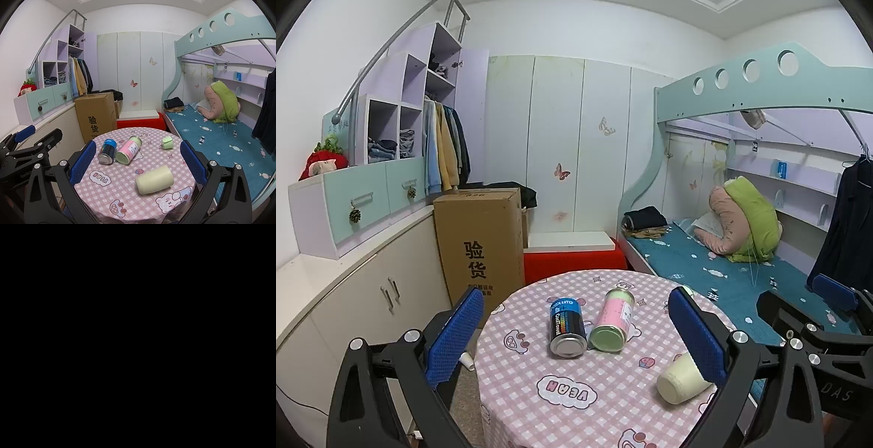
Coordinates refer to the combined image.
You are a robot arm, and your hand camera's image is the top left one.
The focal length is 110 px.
Tell me the distance between the camera and the cream cup at column 154, row 180.
=> 25.9 centimeters
Can you tell how far the dark blue can at column 107, row 151 is from the camera?
=> 40.3 centimeters
Can you estimate how wide the small green paper box at column 167, row 142 actually is?
=> 5.7 centimeters
I'd like to know which is nearer the camera: the pink checked cloth at column 120, row 194 or the small green paper box at column 167, row 142.
=> the pink checked cloth
